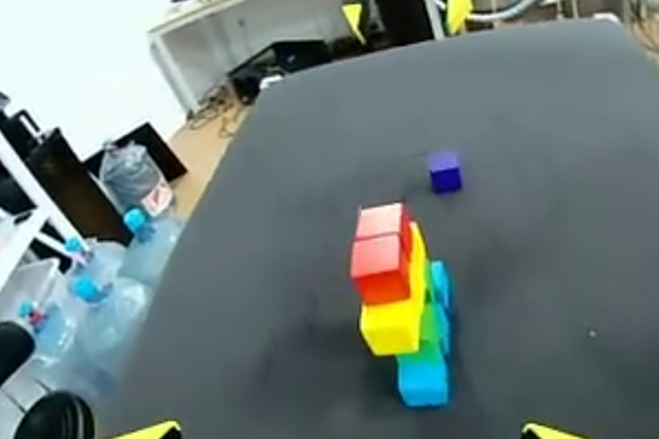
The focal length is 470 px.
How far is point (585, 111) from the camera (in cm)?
50.3
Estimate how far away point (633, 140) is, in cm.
44.3
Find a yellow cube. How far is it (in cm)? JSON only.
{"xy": [393, 327], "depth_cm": 27.8}
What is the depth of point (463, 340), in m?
0.35
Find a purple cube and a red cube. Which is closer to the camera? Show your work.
Purple cube: pixel (446, 179), depth ≈ 46.6 cm
Red cube: pixel (377, 257), depth ≈ 27.6 cm
Depths: 27.6 < 46.6
Answer: red cube
